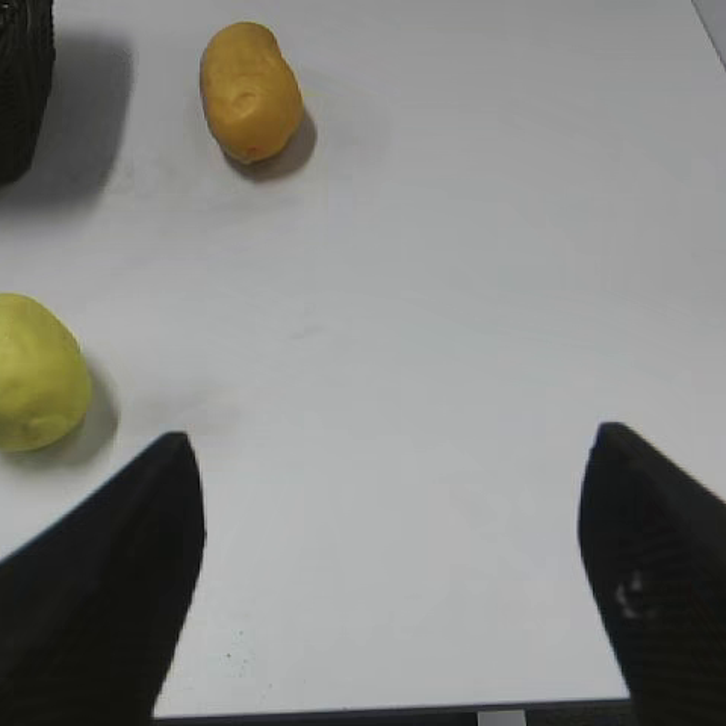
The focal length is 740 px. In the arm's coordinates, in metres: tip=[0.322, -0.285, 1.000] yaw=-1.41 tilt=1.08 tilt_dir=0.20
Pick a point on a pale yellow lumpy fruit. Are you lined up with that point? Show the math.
Pale yellow lumpy fruit: pixel (12, 374)
Going straight down, the gripper lands: below the image
Error right in the image ≈ -0.168 m
Error up in the image ≈ 0.131 m
Image right, in the arm's axes = (cos(yaw), sin(yaw)) = (cos(-1.41), sin(-1.41)) = (0.160, -0.987)
Image up, in the arm's axes = (-sin(yaw), cos(yaw)) = (0.987, 0.160)
Move = error right * image right + error up * image up = -0.168 * (0.160, -0.987) + 0.131 * (0.987, 0.160) = (0.102, 0.187) m
Goal = tip + move = (0.322, -0.285) + (0.102, 0.187) = (0.424, -0.098) m
Length of the move = sqrt(0.102^2 + 0.187^2) = 0.213 m
Lined up (within 0.02 m)? 0.213 >= 0.02, so no
